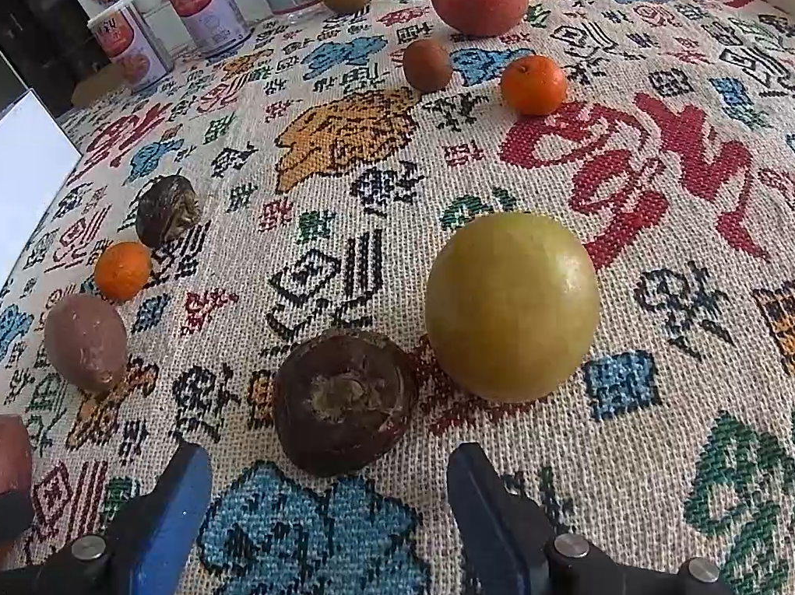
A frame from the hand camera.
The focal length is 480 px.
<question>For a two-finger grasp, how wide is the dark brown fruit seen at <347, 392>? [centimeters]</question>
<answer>About 4.4 centimetres.</answer>
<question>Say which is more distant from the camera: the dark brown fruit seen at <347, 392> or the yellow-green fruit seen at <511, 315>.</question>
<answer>The dark brown fruit.</answer>
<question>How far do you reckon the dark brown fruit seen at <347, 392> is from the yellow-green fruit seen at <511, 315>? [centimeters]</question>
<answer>Approximately 4.9 centimetres.</answer>
